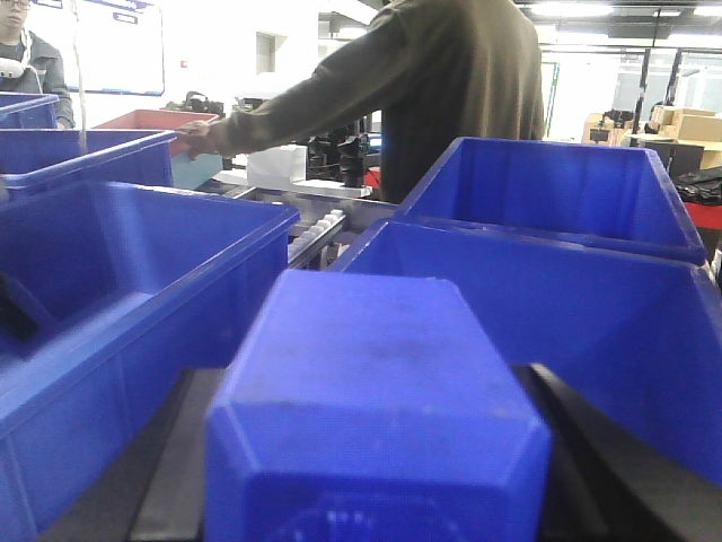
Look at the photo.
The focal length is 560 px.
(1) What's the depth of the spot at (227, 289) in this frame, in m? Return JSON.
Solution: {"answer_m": 0.588}
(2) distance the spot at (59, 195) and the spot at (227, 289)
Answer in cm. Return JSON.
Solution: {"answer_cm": 34.7}
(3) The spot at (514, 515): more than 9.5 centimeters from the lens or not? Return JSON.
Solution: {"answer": false}
